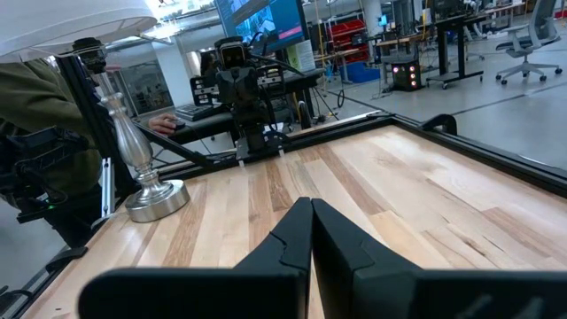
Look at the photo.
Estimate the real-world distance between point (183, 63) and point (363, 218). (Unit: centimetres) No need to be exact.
About 506 centimetres.

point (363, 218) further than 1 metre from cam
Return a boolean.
False

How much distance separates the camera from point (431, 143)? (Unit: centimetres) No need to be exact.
Roughly 61 centimetres from the viewpoint.

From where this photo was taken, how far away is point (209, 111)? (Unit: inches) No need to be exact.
It's 46 inches away.

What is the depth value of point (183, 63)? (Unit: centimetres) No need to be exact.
It's roughly 482 centimetres from the lens.

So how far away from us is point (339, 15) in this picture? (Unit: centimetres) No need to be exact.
Roughly 518 centimetres from the viewpoint.

